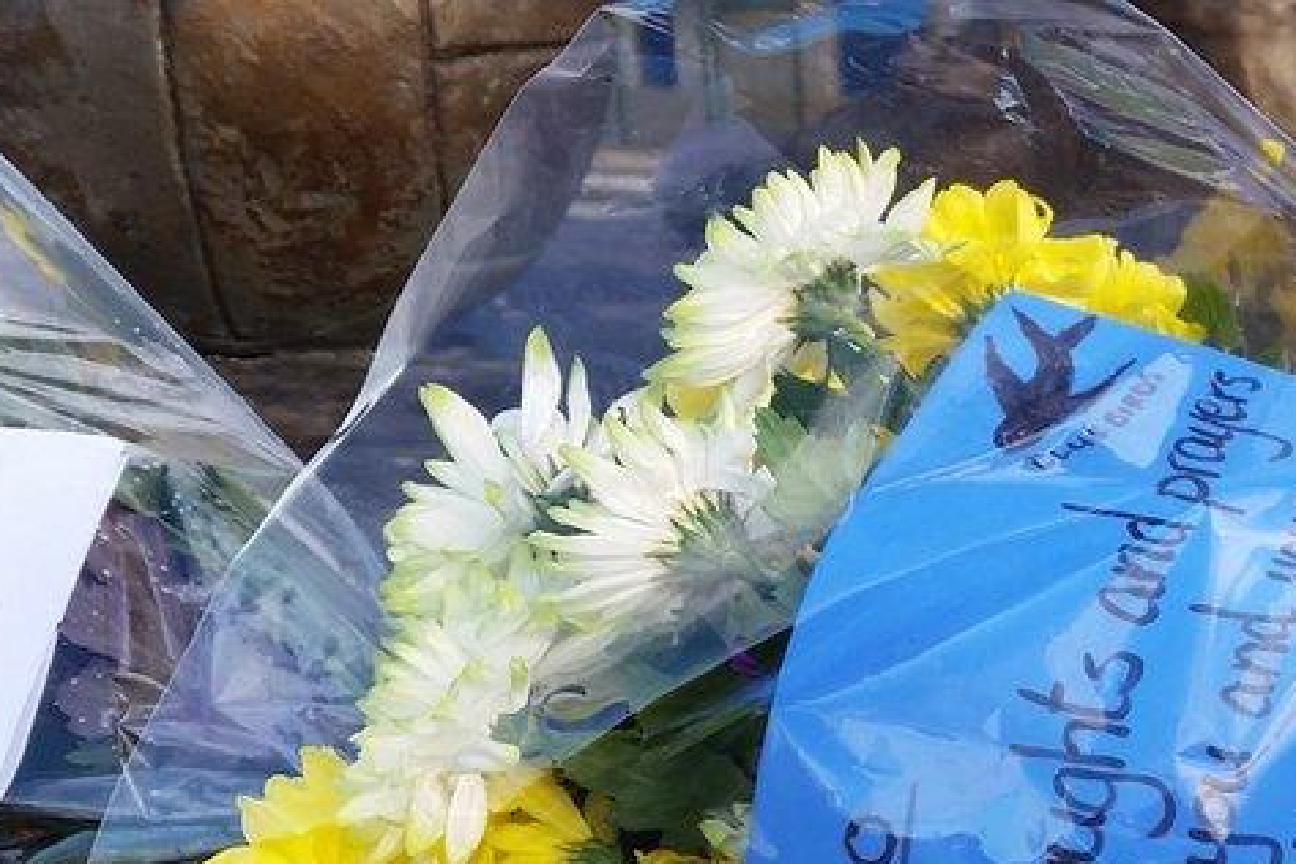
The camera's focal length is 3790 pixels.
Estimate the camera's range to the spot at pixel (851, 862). 76.9 centimetres
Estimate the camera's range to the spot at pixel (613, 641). 79.9 centimetres
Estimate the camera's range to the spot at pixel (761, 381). 86.6 centimetres
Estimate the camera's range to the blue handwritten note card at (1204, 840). 75.5 centimetres
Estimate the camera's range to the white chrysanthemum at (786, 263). 87.7 centimetres
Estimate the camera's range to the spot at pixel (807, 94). 94.8 centimetres
